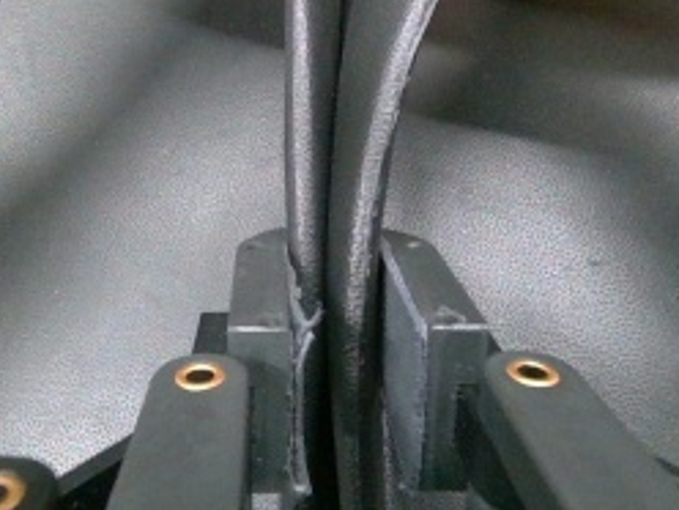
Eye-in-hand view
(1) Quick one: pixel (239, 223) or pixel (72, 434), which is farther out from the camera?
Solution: pixel (239, 223)
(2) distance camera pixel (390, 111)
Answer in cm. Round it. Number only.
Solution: 8
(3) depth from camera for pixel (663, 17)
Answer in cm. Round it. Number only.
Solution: 15
